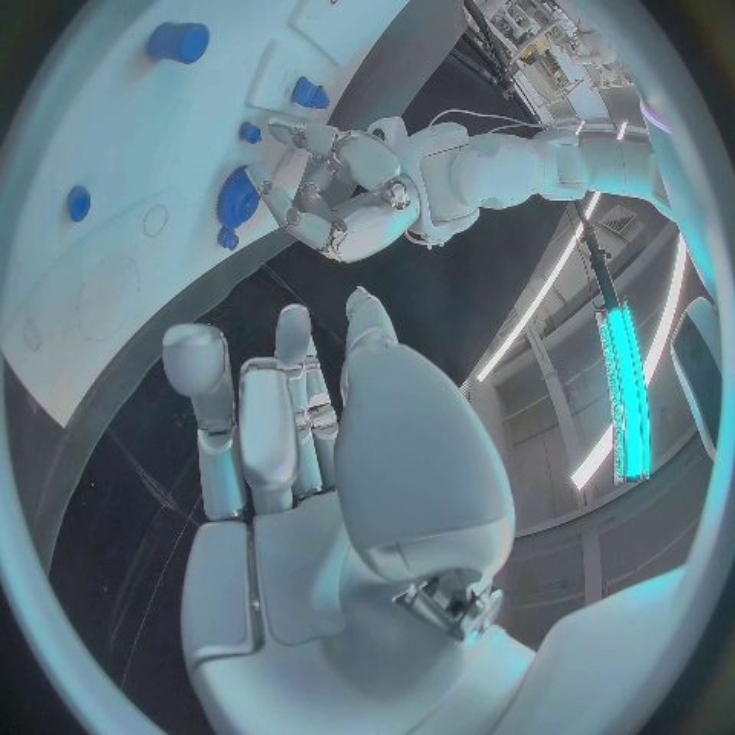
In terms of distance to the camera, between the surface at 440,337 and the surface at 412,261 the larger belongs to the surface at 440,337.
Measured from the camera, the surface at 423,287 is 0.935 metres away.
From the viewpoint of this photo, the surface at 476,342 is 1.071 metres away.
A string stretched from the surface at 248,317 to the surface at 238,222 would measure 0.678 metres.
Along the camera's viewing axis, the surface at 513,412 is 2.435 metres out.
Going straight from the surface at 412,261 to the surface at 440,337 covers 0.388 metres.
Between the surface at 248,317 and the surface at 238,222, the one that lies farther from the camera is the surface at 248,317.
